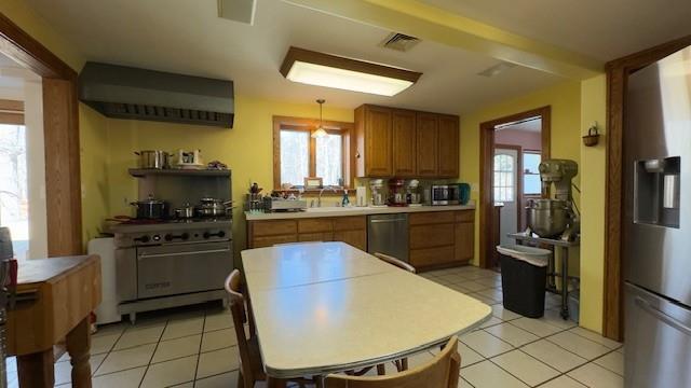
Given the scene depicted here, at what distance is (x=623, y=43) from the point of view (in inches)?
78.4

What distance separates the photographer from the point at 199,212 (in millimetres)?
3043

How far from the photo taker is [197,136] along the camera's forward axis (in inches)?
130

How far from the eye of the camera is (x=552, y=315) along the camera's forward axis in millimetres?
2701

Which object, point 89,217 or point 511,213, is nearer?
point 89,217

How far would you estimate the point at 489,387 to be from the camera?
1.70 metres

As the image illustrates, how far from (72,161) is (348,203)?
2788 millimetres

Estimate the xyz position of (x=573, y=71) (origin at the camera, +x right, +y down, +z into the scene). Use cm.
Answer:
(173, -93, 221)

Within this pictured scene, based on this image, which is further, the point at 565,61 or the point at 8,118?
the point at 8,118

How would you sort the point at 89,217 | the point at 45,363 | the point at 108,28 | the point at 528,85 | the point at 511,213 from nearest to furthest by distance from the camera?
the point at 45,363, the point at 108,28, the point at 89,217, the point at 528,85, the point at 511,213

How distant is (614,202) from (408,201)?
237 cm

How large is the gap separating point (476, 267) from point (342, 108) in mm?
2967

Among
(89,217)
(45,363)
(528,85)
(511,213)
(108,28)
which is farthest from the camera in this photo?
(511,213)

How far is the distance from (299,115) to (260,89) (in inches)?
25.4

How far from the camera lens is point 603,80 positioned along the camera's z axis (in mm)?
2258

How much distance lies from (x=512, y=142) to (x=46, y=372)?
613 cm

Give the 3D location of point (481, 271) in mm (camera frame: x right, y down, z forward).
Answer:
(1883, 1073, 4055)

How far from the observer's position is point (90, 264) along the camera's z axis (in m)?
1.40

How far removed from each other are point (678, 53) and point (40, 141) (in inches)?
169

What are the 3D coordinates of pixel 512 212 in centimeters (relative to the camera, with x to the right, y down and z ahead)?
(293, 33, 512)

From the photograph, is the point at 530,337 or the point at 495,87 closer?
the point at 530,337

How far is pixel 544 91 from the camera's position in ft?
10.8

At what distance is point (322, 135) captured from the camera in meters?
3.51
